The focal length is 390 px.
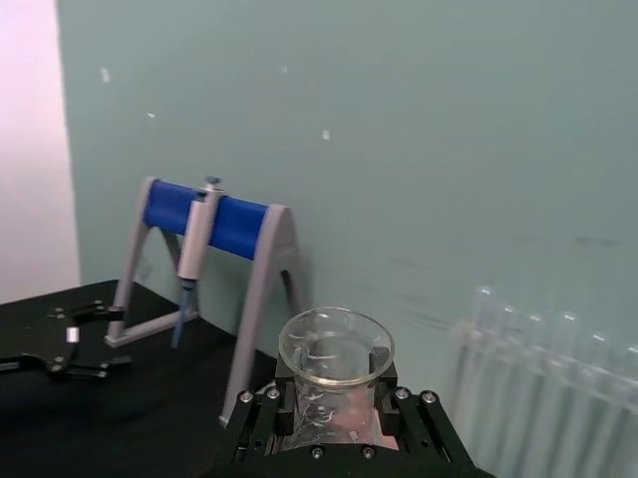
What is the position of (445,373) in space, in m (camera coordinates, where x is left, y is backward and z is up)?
(-0.151, -0.459, -0.158)

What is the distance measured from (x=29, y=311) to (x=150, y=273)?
22.5 cm

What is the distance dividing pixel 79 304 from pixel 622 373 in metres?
0.839

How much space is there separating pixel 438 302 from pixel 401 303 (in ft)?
0.156

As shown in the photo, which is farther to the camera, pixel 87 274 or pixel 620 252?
pixel 87 274

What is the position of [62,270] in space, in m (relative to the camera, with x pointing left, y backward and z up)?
(0.711, -1.090, -0.087)

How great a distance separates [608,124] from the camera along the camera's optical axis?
0.327 m

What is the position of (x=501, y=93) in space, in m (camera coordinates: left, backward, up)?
(-0.178, -0.373, 0.140)

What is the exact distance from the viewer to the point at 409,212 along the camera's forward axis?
0.455 metres

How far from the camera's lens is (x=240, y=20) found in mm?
570

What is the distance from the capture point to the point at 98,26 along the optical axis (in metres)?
0.824

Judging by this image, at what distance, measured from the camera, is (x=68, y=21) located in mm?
903

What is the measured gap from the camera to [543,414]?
39.3 centimetres

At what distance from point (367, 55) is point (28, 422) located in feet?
1.921

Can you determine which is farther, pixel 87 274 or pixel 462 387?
pixel 87 274

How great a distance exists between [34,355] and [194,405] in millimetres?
202

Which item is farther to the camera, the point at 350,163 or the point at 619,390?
the point at 350,163

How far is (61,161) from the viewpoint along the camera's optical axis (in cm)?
101.6

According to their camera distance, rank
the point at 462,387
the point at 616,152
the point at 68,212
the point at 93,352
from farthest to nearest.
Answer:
1. the point at 68,212
2. the point at 93,352
3. the point at 462,387
4. the point at 616,152

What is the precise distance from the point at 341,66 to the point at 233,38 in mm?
208

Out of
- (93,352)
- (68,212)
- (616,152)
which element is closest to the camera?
(616,152)

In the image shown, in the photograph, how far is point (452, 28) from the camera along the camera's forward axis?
0.391 metres

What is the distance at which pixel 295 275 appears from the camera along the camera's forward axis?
50.4 centimetres
